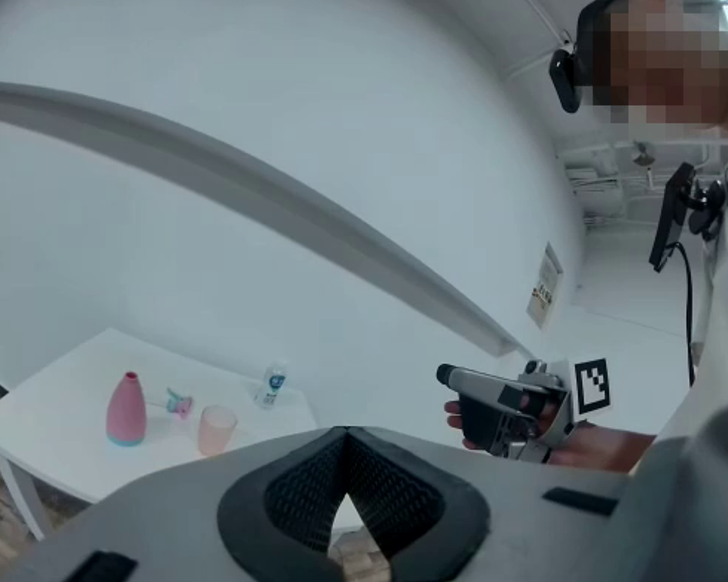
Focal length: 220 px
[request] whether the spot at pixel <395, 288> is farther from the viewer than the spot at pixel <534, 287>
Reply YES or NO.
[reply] NO
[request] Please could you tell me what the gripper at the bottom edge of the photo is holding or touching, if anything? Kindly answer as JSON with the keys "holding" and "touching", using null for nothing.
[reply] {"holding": null, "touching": null}
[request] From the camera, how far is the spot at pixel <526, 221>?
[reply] 1304 mm from the camera.
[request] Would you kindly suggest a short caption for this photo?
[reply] Gripper's view of a tabletop and a person
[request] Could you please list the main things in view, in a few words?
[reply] Table, bottles, cup, flower-like item, hand-held device, person
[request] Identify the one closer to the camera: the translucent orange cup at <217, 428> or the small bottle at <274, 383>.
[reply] Closer: the translucent orange cup
